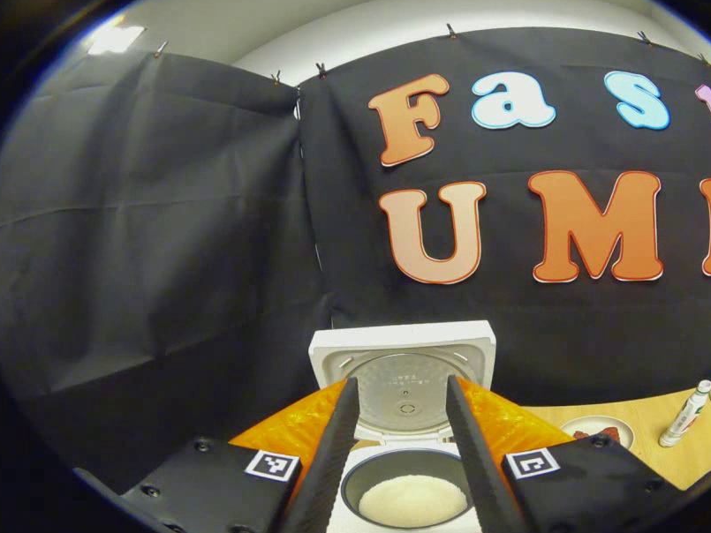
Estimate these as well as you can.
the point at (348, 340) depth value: 0.35 meters
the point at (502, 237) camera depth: 0.66 meters
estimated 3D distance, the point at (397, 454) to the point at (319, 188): 1.00 meters
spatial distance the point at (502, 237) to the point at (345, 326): 0.71 meters
